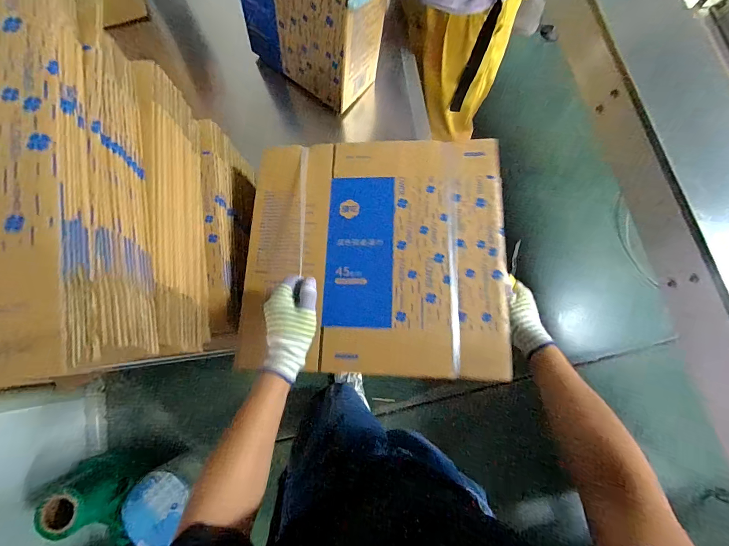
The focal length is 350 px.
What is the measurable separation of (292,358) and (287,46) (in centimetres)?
71.5

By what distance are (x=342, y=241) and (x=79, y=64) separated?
0.36 m

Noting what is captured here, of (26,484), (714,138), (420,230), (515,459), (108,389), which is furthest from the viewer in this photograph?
(108,389)

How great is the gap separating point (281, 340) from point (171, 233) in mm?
207

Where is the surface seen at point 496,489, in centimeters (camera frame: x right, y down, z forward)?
(16.8, 27.6, 44.1)

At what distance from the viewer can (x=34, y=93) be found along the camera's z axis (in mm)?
285

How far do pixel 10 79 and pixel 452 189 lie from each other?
51.9 cm

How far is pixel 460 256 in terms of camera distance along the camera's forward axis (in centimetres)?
52.9

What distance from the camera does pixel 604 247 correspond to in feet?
5.58

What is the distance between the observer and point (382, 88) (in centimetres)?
101.9

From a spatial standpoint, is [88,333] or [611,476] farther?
[611,476]

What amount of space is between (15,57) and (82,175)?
4.15 inches

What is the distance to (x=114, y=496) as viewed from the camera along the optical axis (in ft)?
4.46

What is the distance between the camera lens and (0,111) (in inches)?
11.14

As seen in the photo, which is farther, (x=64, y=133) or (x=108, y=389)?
(x=108, y=389)

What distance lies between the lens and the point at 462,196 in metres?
0.56

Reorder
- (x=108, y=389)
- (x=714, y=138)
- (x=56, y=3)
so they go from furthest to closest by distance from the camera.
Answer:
(x=108, y=389) > (x=714, y=138) > (x=56, y=3)

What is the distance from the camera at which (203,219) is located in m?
0.60

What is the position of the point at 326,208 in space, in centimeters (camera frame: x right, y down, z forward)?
(-6.4, -10.8, 58.1)

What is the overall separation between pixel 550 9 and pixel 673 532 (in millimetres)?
1842

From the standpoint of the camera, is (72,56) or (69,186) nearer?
(69,186)

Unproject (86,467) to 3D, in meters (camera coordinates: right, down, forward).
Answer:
(-1.068, 0.748, 1.330)

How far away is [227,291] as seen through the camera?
58.0 cm
